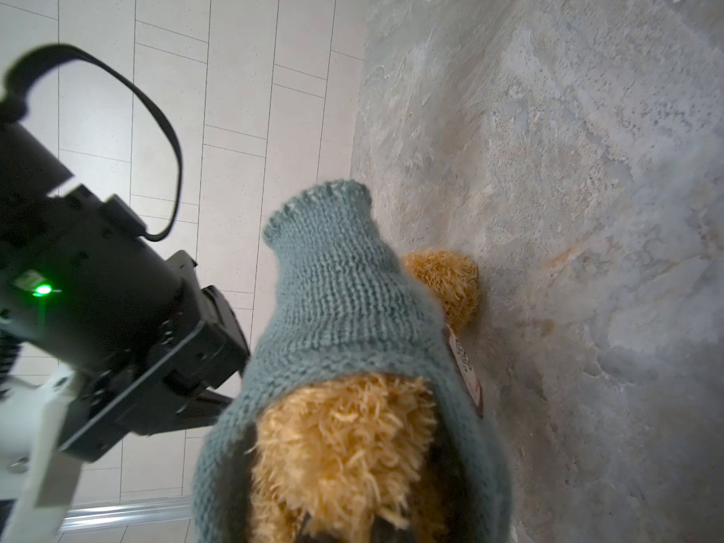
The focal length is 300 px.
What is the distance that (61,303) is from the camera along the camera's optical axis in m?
0.109

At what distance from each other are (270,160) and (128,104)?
0.933 ft

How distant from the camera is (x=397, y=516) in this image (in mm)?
60

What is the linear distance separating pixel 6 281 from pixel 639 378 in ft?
0.892

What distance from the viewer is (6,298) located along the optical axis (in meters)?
0.101

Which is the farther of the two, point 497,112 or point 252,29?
point 252,29

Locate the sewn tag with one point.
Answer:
(465,371)

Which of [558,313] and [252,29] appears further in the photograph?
[252,29]

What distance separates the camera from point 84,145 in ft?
1.960

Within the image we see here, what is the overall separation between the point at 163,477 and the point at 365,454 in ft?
2.983

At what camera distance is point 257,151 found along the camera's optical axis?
70.1cm

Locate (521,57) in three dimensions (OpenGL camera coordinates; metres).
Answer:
(0.128, 0.160, -0.259)

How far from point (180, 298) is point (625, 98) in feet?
0.846

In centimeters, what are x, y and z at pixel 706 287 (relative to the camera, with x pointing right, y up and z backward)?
(15.1, -0.7, -13.8)

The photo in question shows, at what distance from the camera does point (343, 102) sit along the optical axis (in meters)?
0.744

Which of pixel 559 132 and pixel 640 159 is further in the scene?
pixel 559 132

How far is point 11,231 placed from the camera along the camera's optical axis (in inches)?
3.91

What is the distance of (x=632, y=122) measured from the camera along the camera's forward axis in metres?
0.174
